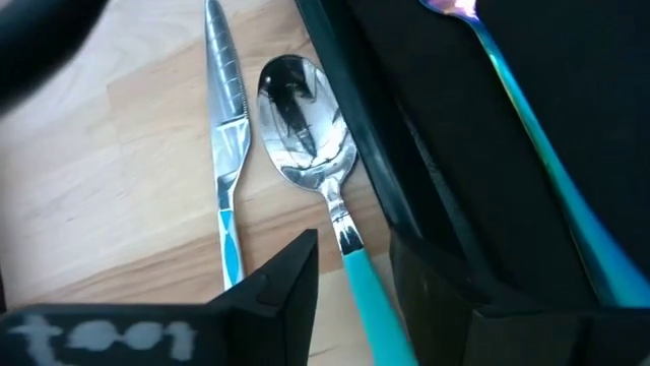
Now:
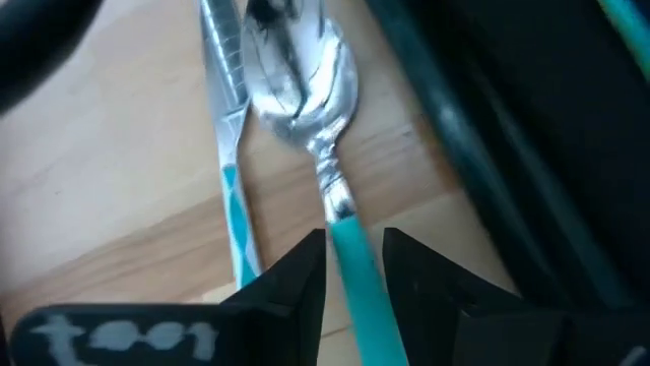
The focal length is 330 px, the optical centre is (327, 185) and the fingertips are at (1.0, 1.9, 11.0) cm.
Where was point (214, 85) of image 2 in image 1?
[217, 140]
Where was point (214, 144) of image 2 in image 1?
[213, 190]
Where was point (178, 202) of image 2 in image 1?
[179, 236]
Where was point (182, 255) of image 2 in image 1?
[179, 283]
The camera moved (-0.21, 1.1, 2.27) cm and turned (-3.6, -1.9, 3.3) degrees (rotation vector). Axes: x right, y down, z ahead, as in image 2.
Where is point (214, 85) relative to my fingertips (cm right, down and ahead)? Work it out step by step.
In image 1: (217, 140)
Lens distortion: small
Without the rotation = (217, 140) rotated by (3.6, 1.9, -3.3) degrees = (225, 125)
Disparity in y = 125 - 85 = 40 px
Pixels from centre = 125 - 185 = -60 px
Depth = (focal length · move down - pixels from centre · move ahead) / disparity = (330 · 1.1 - (-60) · 2.27) / 40 = (363 - (-136.2)) / 40 = 499.2 / 40 = 12.5 cm
Right of the camera = (x - centre x) · depth / focal length = (214 - 327) · 12.5 / 330 = -4.3 cm
Down from the camera = (y - centre y) · depth / focal length = (85 - 185) · 12.5 / 330 = -3.8 cm
From the fingertips = (right, down, depth) - fingertips = (-4.3, -3.8, 12.5) - (1.0, 1.9, 11.0) = (-5.3, -5.7, 1.5) cm
Would closing now pinch that exact spot? no
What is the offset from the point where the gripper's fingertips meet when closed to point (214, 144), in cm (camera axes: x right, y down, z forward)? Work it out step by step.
In image 1: (213, 190)
Lens distortion: small
Without the rotation = (213, 190) rotated by (3.6, 1.9, -3.3) degrees = (225, 175)
Disparity in y = 175 - 144 = 31 px
Pixels from centre = 175 - 185 = -10 px
Depth = (focal length · move down - pixels from centre · move ahead) / disparity = (330 · 1.1 - (-10) · 2.27) / 31 = (363 - (-22.7)) / 31 = 385.7 / 31 = 12.4 cm
Right of the camera = (x - centre x) · depth / focal length = (214 - 327) · 12.4 / 330 = -4.2 cm
Down from the camera = (y - centre y) · depth / focal length = (144 - 185) · 12.4 / 330 = -1.5 cm
From the fingertips = (right, down, depth) - fingertips = (-4.2, -1.5, 12.4) - (1.0, 1.9, 11.0) = (-5.2, -3.4, 1.4) cm
Would closing now pinch that exact spot? no
